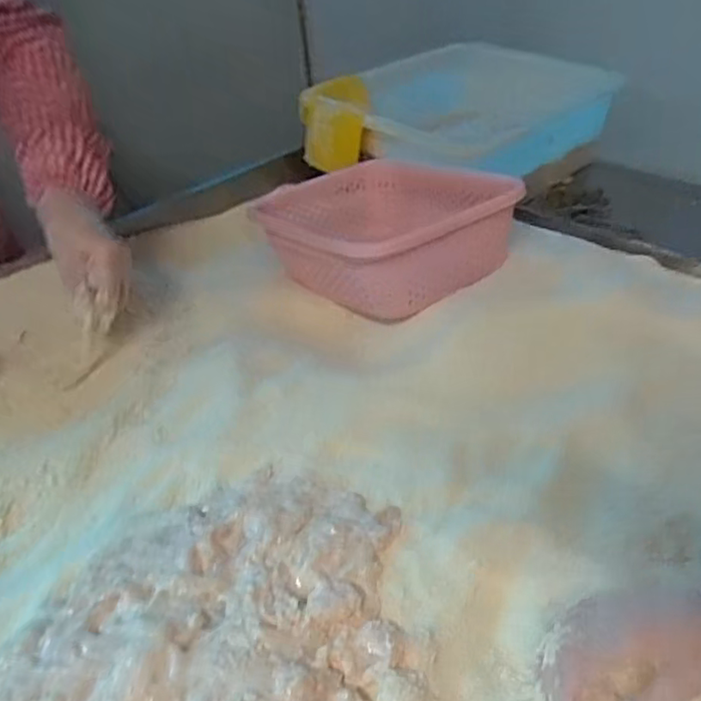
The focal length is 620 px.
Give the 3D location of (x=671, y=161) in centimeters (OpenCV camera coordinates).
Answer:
(91.9, -52.4, 178.7)

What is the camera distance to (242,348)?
0.725 meters

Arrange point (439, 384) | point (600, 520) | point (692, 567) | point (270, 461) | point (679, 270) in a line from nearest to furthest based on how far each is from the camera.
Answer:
1. point (692, 567)
2. point (600, 520)
3. point (270, 461)
4. point (439, 384)
5. point (679, 270)

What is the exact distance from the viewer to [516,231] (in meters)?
0.894

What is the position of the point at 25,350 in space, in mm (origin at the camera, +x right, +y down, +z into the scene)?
(-364, 12, 791)

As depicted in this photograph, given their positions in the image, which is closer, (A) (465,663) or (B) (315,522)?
(A) (465,663)

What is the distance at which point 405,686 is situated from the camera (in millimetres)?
382

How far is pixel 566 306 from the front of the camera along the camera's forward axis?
704 millimetres

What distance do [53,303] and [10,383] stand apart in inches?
7.43

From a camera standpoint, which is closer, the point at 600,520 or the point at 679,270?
the point at 600,520

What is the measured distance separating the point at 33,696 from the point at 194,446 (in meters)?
0.259

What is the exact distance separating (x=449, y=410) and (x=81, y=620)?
37.2cm

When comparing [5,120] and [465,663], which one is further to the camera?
[5,120]

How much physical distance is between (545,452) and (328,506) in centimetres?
21.9

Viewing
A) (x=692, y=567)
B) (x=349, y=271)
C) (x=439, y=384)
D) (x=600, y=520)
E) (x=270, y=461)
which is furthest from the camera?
(x=349, y=271)

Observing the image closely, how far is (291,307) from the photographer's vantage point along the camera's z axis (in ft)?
2.918

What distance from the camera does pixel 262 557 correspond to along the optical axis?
46.9 centimetres

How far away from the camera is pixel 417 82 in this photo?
1464 millimetres

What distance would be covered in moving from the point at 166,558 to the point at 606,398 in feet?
1.488

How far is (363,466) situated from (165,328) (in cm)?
36.0

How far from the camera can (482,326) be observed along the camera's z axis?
0.694m

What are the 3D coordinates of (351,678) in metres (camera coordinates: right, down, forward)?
(0.000, 0.224, 0.395)

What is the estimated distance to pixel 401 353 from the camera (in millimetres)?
686
